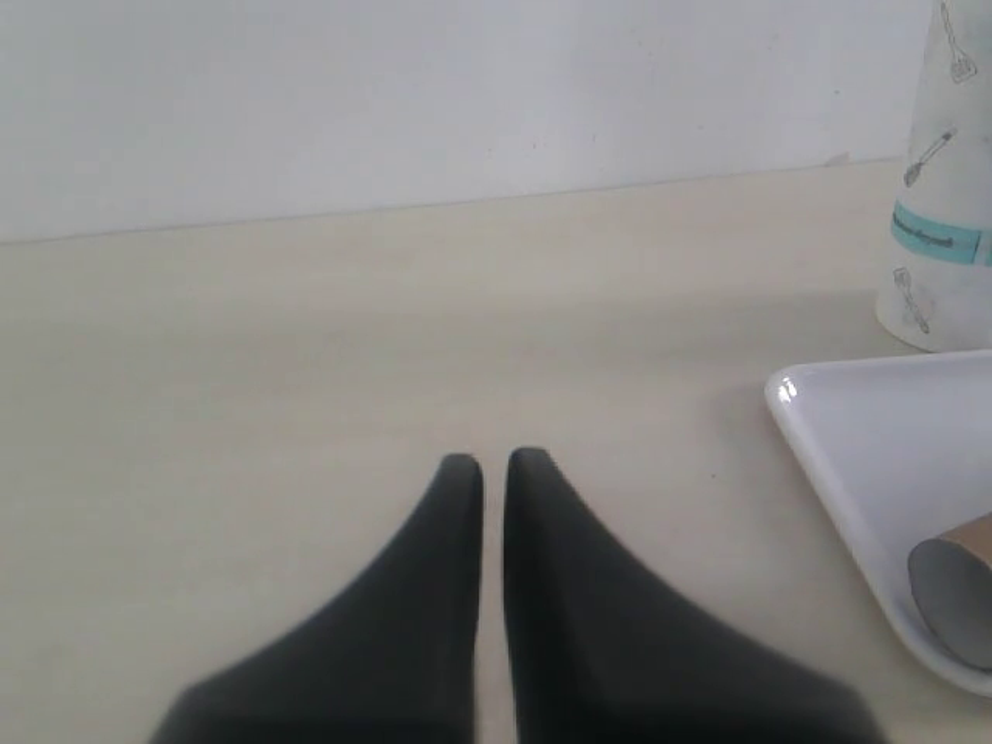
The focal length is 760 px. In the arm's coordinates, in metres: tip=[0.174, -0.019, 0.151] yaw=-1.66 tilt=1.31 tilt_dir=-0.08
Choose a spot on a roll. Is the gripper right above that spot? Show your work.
Roll: at (946, 188)
Where the gripper would land: below the picture
Gap right in the picture ≈ 0.228 m
Gap up in the picture ≈ 0.289 m
Picture right, in the arm's axes = (cos(yaw), sin(yaw)) = (cos(-1.66), sin(-1.66)) = (-0.089, -0.996)
Picture up, in the arm's axes = (-sin(yaw), cos(yaw)) = (0.996, -0.089)
Move = gap right × picture right + gap up × picture up = 0.228 × (-0.089, -0.996) + 0.289 × (0.996, -0.089) = (0.268, -0.253) m
New position = tip + move = (0.174, -0.019) + (0.268, -0.253) = (0.442, -0.272) m
Length of the move = √(0.268² + (-0.253)²) = 0.369 m
Lined up (within 0.02 m)? 0.369 ≥ 0.02, so no
